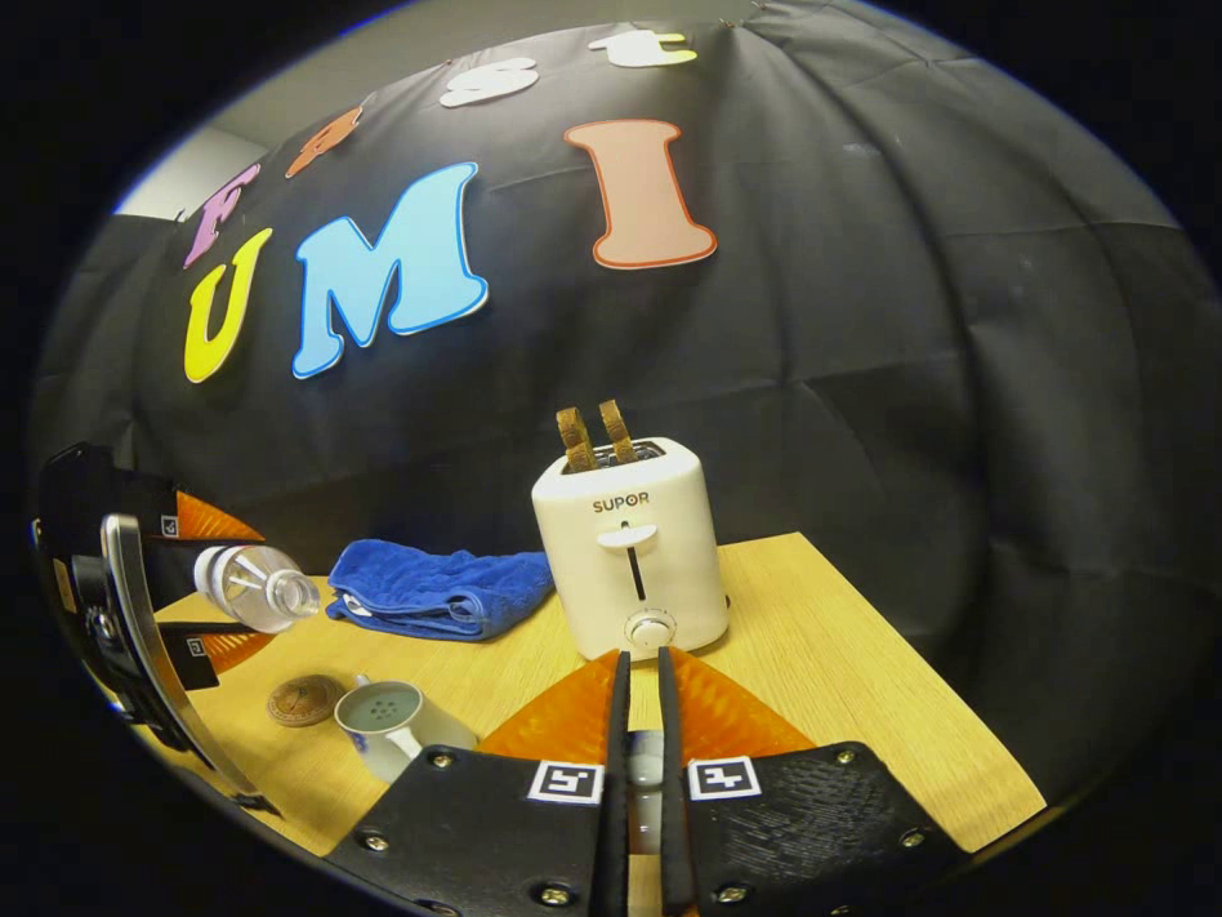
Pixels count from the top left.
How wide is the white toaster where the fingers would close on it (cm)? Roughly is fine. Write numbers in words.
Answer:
Eleven centimetres.
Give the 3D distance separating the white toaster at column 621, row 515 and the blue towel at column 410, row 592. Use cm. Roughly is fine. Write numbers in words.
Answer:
Thirty-three centimetres.
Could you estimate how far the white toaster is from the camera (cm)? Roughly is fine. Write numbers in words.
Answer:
Twenty-five centimetres.
